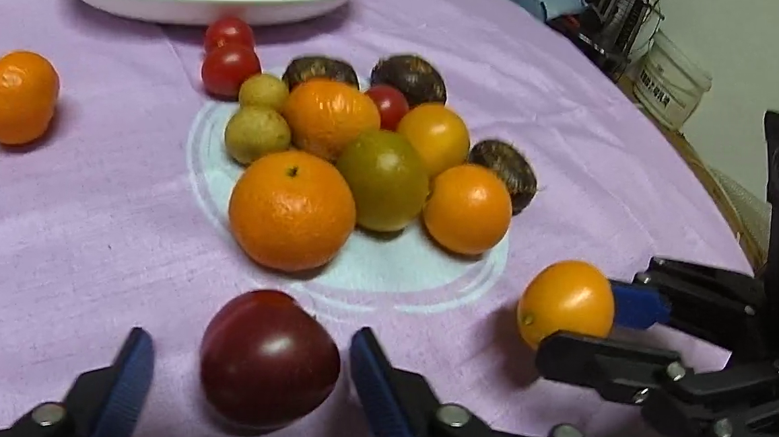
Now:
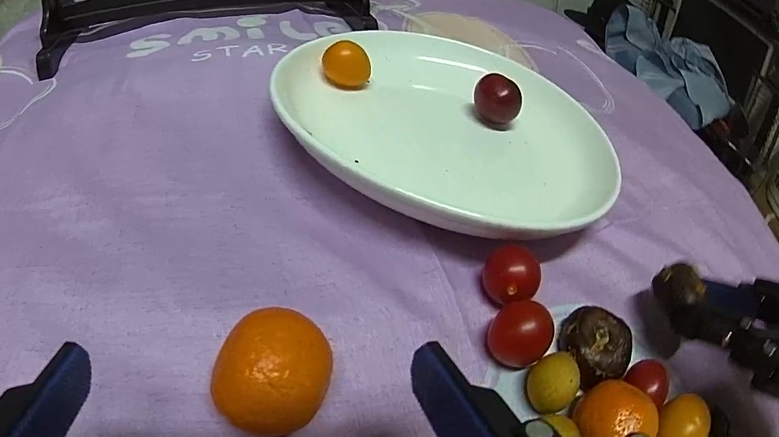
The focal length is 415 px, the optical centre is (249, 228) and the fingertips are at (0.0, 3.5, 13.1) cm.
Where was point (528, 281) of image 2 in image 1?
[237, 37]
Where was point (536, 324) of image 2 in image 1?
[238, 57]
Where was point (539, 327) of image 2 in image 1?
[242, 59]
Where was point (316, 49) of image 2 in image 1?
out of view
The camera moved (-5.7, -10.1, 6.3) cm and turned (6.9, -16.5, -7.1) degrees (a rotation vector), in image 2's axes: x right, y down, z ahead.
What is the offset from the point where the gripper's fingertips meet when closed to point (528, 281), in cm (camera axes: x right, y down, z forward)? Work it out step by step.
In image 1: (237, 37)
Lens distortion: too large to triangulate
Depth by eye ≈ 15.5 cm
Right of the camera ≈ 12.6 cm
Down from the camera ≈ 2.4 cm
From the fingertips = (right, down, depth) - fingertips = (12.6, 2.4, 15.5) - (0.0, 3.5, 13.1) = (12.6, -1.1, 2.4) cm
Is that point where the fingertips would close? no
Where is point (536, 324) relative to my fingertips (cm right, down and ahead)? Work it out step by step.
In image 1: (238, 57)
Lens distortion: too large to triangulate
Depth by eye ≈ 13.7 cm
Right of the camera ≈ 11.8 cm
Down from the camera ≈ 3.9 cm
From the fingertips = (right, down, depth) - fingertips = (11.8, 3.9, 13.7) - (0.0, 3.5, 13.1) = (11.8, 0.4, 0.6) cm
Is that point where the fingertips would close? no
